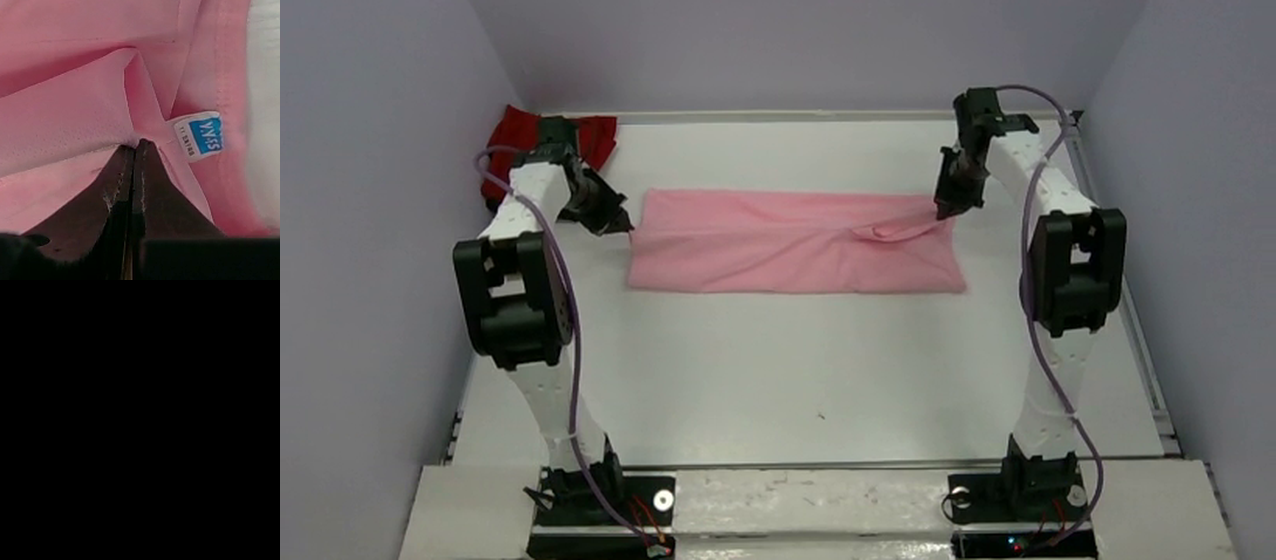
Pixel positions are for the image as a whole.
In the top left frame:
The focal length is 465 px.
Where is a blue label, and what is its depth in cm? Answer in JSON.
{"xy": [198, 136], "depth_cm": 20.6}
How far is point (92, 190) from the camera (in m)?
0.10
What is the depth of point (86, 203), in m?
0.09
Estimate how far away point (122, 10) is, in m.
0.18
